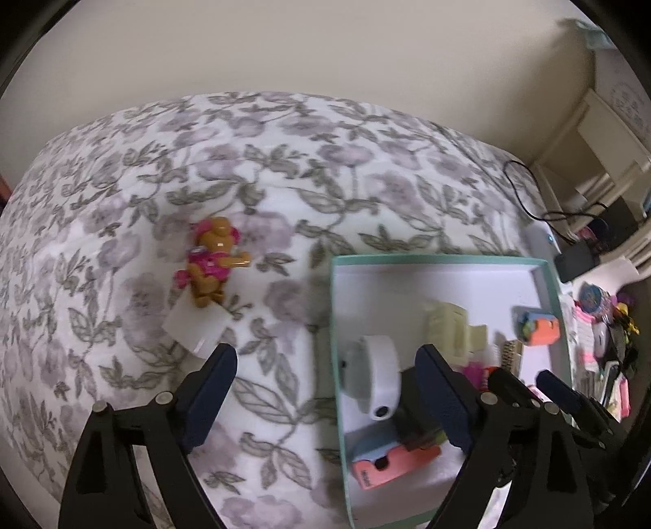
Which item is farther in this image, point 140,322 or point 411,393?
point 140,322

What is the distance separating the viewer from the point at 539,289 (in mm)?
244

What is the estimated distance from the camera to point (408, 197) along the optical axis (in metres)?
0.27

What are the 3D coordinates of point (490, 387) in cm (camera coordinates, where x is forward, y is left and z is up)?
(13.3, -11.4, -7.4)

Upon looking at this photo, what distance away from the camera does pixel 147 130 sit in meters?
0.28

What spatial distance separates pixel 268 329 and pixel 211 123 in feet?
1.02

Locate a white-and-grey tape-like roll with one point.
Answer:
(374, 374)

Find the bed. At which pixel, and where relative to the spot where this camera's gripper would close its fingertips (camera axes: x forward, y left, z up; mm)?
(285,171), offset (126, 43, 155)

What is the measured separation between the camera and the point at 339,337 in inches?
7.82

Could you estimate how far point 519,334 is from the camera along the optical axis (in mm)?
219

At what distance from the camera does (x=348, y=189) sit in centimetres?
25.9

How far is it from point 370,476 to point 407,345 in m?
0.11

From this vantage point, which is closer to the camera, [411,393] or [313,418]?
[411,393]

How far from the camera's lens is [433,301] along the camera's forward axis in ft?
0.72

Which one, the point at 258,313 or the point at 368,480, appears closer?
the point at 368,480

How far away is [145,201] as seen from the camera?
0.736ft

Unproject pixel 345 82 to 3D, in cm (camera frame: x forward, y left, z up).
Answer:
(32.8, -3.6, 33.8)

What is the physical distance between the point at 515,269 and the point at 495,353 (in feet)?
0.38

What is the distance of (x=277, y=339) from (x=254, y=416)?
6.6 cm
